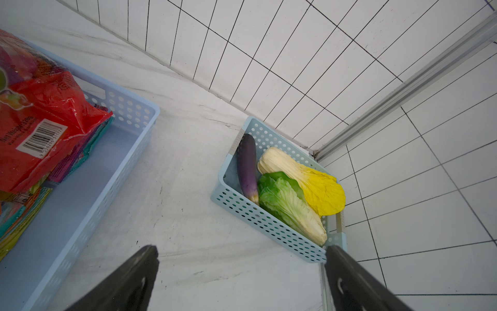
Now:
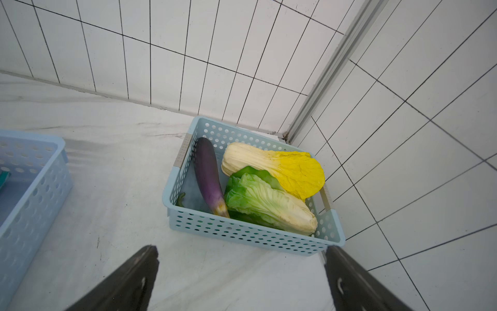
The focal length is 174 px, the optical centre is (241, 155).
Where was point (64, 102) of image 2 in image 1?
[149, 70]
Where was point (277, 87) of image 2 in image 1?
[323, 109]
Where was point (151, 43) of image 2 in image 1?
[228, 41]
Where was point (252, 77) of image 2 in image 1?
[304, 94]
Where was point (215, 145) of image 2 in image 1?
[256, 144]
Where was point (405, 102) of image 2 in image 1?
[441, 165]
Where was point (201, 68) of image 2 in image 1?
[262, 73]
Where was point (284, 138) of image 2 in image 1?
[314, 155]
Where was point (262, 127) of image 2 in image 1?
[296, 139]
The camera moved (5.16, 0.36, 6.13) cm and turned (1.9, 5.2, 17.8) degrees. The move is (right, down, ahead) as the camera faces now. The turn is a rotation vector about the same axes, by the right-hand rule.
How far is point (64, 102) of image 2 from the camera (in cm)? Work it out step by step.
Same point in image 1: (149, 70)
Lens distortion: small, but non-square pixels can throw off triangulation
Depth by eye ≈ 38.1 cm
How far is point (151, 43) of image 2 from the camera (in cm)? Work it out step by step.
Same point in image 1: (228, 41)
Lens distortion: small, but non-square pixels can throw off triangulation
Depth by eye ≈ 41.0 cm
